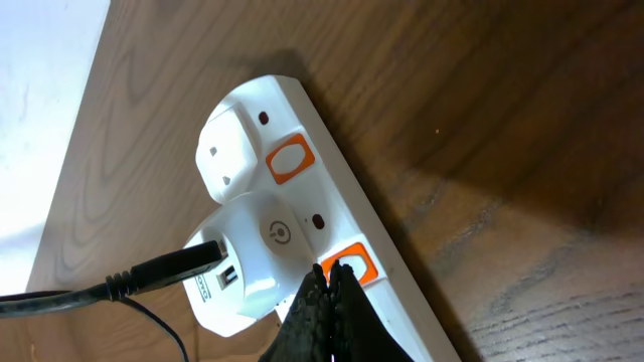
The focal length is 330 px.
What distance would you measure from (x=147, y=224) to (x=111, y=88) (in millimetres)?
146

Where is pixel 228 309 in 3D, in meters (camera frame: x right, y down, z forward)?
(-0.036, 0.051, 0.129)

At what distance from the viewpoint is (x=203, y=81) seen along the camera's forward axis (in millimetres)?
224

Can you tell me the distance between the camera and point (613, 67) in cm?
9.3

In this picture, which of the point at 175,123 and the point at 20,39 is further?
the point at 20,39

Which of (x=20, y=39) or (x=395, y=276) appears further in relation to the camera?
(x=20, y=39)

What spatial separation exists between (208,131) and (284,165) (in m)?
0.056

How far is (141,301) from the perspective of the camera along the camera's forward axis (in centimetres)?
34.6

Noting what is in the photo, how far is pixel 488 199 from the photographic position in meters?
0.118

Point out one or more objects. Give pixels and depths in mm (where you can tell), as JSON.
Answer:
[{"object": "cable", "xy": [151, 272]}, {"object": "orange switch", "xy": [358, 263]}, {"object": "socket", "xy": [332, 151], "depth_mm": 150}, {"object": "white adapter", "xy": [252, 255], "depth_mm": 118}]

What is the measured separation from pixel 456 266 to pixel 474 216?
2.2cm

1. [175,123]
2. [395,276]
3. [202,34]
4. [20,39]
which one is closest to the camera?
[395,276]

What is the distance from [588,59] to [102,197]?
1.481ft

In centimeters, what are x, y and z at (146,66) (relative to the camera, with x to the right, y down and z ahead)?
(-14.7, -9.6, 27.5)

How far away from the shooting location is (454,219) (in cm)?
12.7

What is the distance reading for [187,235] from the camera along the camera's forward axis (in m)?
0.263

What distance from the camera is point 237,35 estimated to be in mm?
195

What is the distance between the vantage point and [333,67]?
0.155 m
